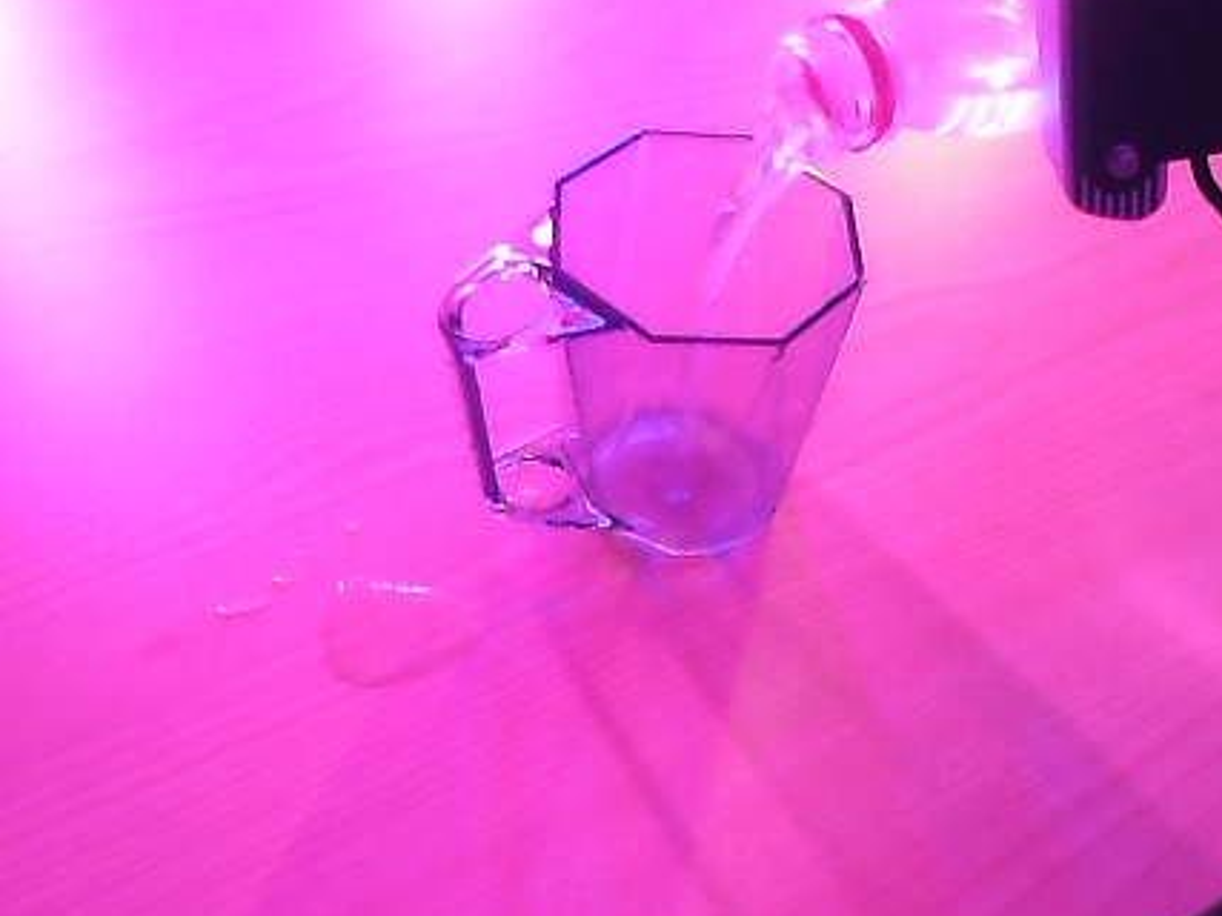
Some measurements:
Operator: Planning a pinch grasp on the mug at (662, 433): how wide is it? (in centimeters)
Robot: approx. 9.4 cm
